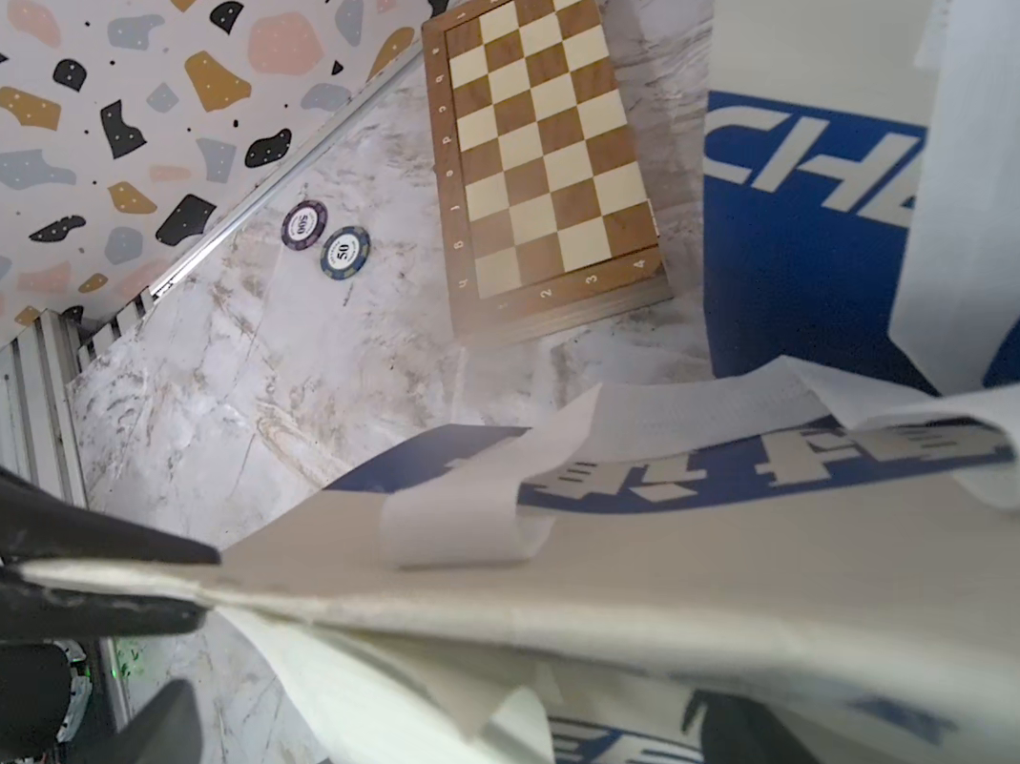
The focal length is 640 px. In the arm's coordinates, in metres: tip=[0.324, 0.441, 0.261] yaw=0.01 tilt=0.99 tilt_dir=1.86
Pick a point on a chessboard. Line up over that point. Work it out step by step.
Chessboard: pixel (550, 134)
Going straight down, the gripper lands at: (662, 704)
Gap right in the image ~ -0.021 m
Gap up in the image ~ 0.282 m
Image right, in the arm's axes = (cos(yaw), sin(yaw)) = (cos(0.01), sin(0.01)) = (1.000, 0.010)
Image up, in the arm's axes = (-sin(yaw), cos(yaw)) = (-0.010, 1.000)
Move = gap right * image right + gap up * image up = -0.021 * (1.000, 0.010) + 0.282 * (-0.010, 1.000) = (-0.024, 0.282) m
Goal = tip + move = (0.324, 0.441) + (-0.024, 0.282) = (0.300, 0.723) m
Distance to move = sqrt((-0.024)**2 + 0.282**2) = 0.283 m
Already lined up (within 0.02 m)? 0.283 >= 0.02, so no
